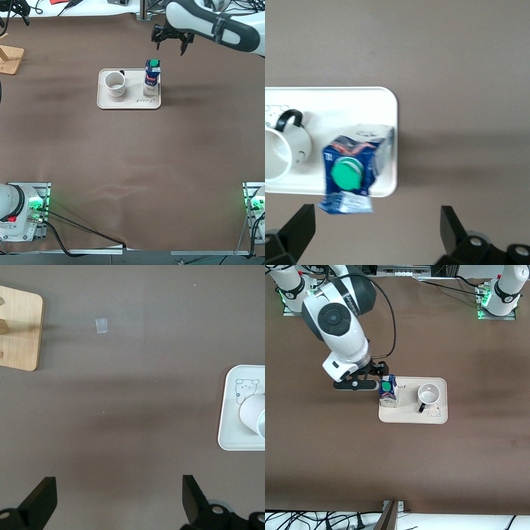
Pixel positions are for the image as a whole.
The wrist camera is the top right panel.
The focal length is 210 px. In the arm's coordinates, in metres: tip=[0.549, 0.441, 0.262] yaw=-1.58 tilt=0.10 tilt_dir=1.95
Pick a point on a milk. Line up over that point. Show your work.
Milk: at (352, 171)
Spot straight below the gripper: (399, 143)
Gap right in the image ≈ -0.039 m
Gap up in the image ≈ 0.010 m (measured in the arm's xy plane; from this camera angle, the point appears below the landing spot)
Image right, in the arm's axes = (cos(yaw), sin(yaw)) = (cos(-1.58), sin(-1.58)) = (-0.009, -1.000)
Image up, in the arm's axes = (-sin(yaw), cos(yaw)) = (1.000, -0.009)
Move = gap right × image right + gap up × image up = -0.039 × (-0.009, -1.000) + 0.010 × (1.000, -0.009) = (0.010, 0.039) m
Goal = tip + move = (0.549, 0.441) + (0.010, 0.039) = (0.559, 0.480) m
Distance to move = √(0.010² + 0.039²) = 0.040 m
Lined up before moving (within 0.02 m)? 0.040 ≥ 0.02, so no
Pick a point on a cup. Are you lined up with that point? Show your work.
Cup: at (271, 151)
Spot straight below the gripper: (399, 143)
Gap right in the image ≈ -0.253 m
Gap up in the image ≈ -0.012 m
Image right, in the arm's axes = (cos(yaw), sin(yaw)) = (cos(-1.58), sin(-1.58)) = (-0.009, -1.000)
Image up, in the arm's axes = (-sin(yaw), cos(yaw)) = (1.000, -0.009)
Move = gap right × image right + gap up × image up = -0.253 × (-0.009, -1.000) + (-0.012) × (1.000, -0.009) = (-0.010, 0.253) m
Goal = tip + move = (0.549, 0.441) + (-0.010, 0.253) = (0.539, 0.694) m
Distance to move = √((-0.010)² + 0.253²) = 0.253 m
Lined up (within 0.02 m)? 0.253 ≥ 0.02, so no
